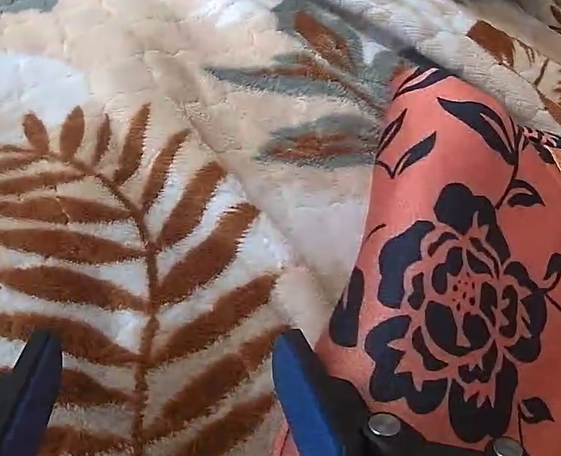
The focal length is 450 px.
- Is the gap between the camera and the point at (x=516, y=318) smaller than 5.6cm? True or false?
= False.
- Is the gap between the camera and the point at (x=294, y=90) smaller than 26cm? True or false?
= True.
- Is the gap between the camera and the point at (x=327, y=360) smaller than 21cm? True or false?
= True.
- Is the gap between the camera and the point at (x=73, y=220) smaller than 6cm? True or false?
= False.
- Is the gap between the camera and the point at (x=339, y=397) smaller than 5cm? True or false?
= False.
